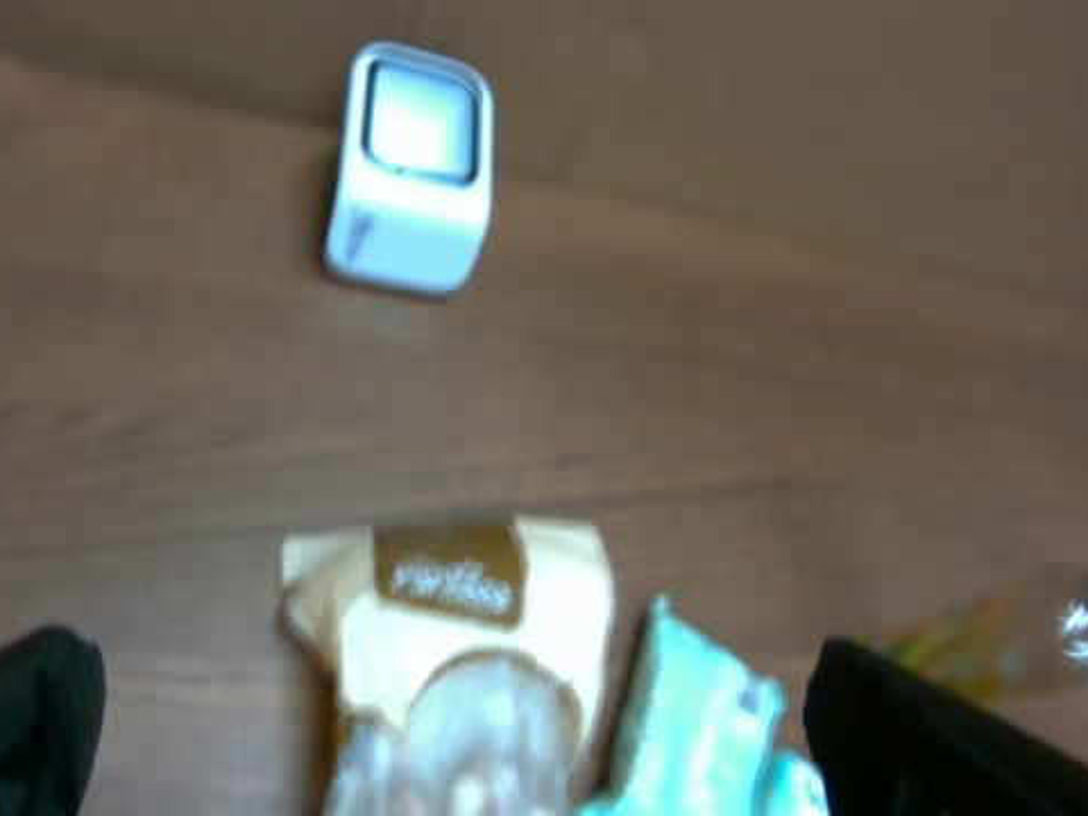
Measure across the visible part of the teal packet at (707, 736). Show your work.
True size: about 7.3 cm
Edges: (626, 707), (767, 757)
Size in pixels = sqrt((767 - 626)^2 + (757 - 707)^2) = 150 px
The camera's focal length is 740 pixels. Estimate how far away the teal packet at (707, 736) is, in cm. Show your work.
Depth = focal length * true size / size in pixels = 740 * 7.3 / 150 = 36.0 cm
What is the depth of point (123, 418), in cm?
35.8
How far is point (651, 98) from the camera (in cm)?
53.4
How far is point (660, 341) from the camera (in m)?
0.521
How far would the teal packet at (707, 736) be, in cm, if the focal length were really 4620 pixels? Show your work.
Depth = focal length * true size / size in pixels = 4620 * 7.3 / 150 = 224.8 cm
